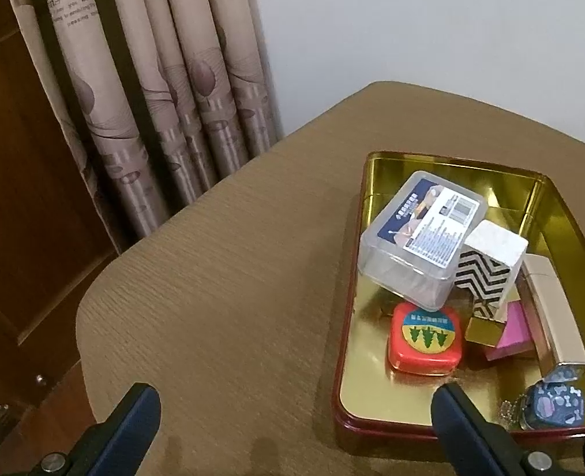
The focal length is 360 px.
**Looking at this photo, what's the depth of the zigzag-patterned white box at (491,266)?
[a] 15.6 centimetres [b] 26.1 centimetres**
a

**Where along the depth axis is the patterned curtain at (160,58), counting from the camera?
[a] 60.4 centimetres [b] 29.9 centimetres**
a

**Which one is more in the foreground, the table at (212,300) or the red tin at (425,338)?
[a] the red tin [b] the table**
a

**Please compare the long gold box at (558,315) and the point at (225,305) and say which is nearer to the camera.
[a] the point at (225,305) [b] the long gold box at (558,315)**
b

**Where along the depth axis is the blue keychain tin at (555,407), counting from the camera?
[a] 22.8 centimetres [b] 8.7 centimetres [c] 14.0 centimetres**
c

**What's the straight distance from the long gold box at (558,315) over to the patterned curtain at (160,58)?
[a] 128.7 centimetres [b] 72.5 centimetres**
b

